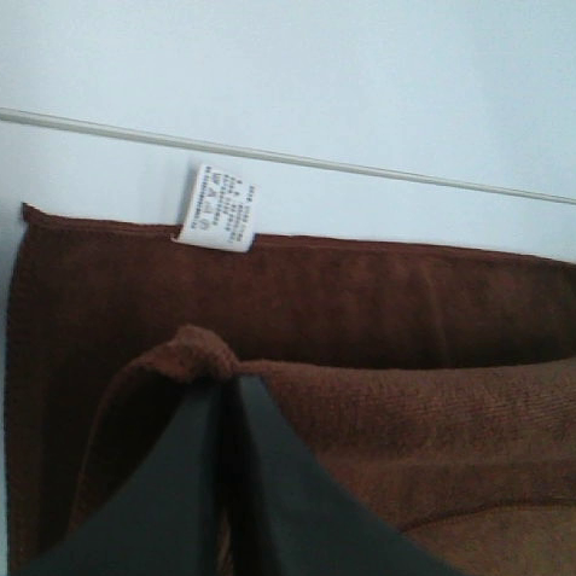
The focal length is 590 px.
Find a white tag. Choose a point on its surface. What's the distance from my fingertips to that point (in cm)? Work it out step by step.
Where the fingertips would meet: pixel (220, 420), depth ≈ 12.1 cm
White tag: pixel (217, 208), depth ≈ 21.5 cm
Ahead = object depth - fingertip depth = 21.5 - 12.1 = 9.4 cm
Right of the fingertips ≈ -0.1 cm
Down from the fingertips ≈ -5.2 cm
Distance = √(ahead² + right² + down²) = √(9.4² + (-0.1)² + (-5.2)²) = 10.7 cm
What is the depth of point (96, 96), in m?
0.209
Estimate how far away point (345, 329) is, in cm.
23.7
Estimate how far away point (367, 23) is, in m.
0.296
